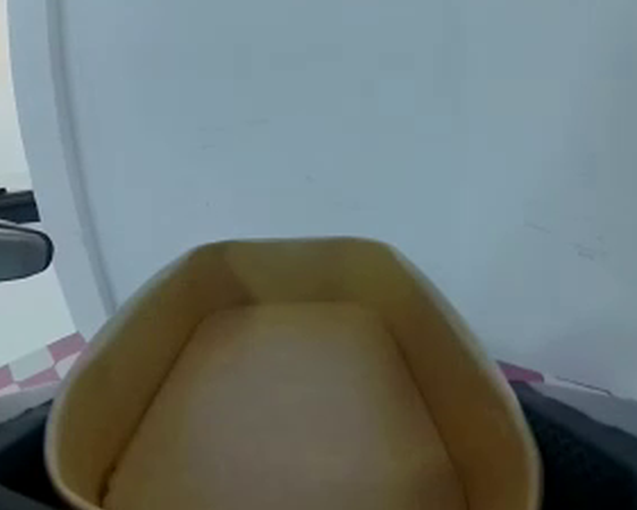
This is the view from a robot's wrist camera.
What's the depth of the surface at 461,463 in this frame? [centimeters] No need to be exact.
11 cm
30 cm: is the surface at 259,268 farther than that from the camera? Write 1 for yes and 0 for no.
0
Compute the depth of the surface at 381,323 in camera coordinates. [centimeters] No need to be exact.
17 cm
